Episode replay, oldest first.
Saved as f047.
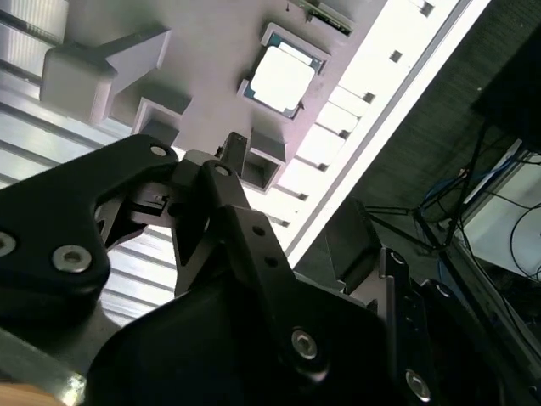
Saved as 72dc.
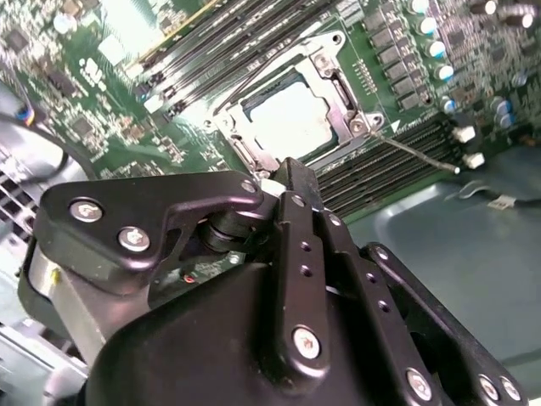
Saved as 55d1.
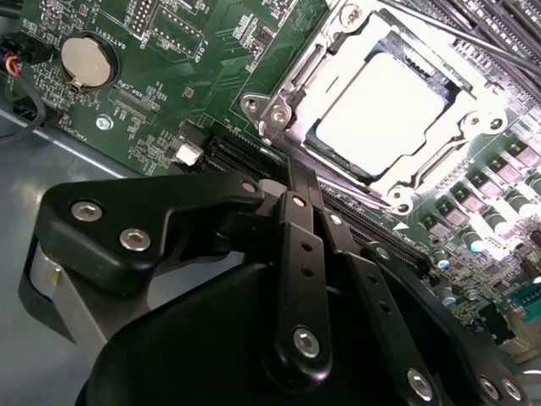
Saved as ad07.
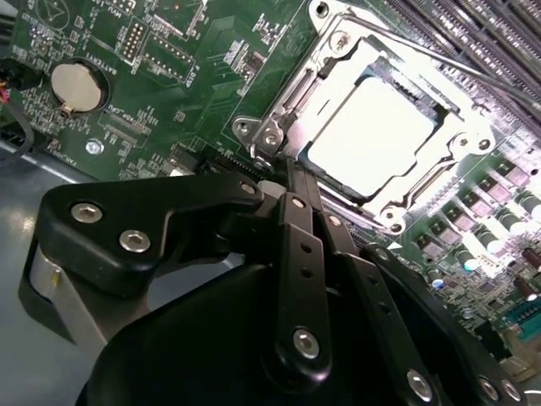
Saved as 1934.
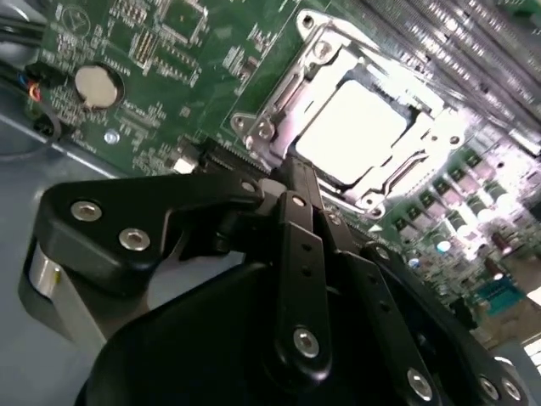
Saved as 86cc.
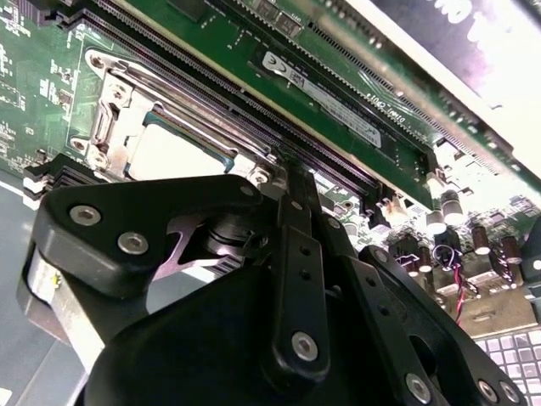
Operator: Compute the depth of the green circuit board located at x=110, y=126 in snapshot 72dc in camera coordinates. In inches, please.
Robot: 8.9 inches.
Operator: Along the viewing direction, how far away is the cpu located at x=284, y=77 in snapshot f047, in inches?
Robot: 10.7 inches.
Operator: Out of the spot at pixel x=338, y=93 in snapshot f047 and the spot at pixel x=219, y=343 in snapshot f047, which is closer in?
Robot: The spot at pixel x=219, y=343 in snapshot f047.
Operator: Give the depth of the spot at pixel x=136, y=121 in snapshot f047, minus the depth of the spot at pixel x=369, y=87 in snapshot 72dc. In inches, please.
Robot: 2.4 inches.
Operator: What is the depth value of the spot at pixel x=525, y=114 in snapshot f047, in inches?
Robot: 39.8 inches.
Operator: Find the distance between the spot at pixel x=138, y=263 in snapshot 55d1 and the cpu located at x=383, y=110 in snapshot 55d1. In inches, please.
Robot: 4.5 inches.
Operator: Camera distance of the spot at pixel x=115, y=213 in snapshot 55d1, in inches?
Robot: 3.1 inches.
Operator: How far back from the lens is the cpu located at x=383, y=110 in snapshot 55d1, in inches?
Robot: 5.5 inches.
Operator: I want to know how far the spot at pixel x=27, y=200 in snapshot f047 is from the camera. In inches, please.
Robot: 2.8 inches.
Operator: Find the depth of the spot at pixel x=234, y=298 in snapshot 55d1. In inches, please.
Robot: 3.0 inches.
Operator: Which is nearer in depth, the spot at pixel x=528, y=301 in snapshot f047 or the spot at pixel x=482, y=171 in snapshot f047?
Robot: The spot at pixel x=482, y=171 in snapshot f047.
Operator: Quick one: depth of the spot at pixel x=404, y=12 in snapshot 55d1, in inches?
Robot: 4.9 inches.
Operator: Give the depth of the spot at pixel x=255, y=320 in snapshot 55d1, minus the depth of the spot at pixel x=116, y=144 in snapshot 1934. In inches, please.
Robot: -4.3 inches.
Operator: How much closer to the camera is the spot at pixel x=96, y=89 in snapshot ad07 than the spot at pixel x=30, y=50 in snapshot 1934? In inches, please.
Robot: 1.3 inches.
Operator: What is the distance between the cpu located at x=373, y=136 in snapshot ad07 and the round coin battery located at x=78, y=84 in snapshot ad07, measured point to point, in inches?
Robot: 4.9 inches.
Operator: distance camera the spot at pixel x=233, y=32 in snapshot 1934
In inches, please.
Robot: 5.8 inches.
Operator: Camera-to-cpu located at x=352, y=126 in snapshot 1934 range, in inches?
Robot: 6.4 inches.
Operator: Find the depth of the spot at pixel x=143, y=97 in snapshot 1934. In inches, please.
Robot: 6.6 inches.
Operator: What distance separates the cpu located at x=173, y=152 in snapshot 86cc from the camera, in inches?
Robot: 6.0 inches.
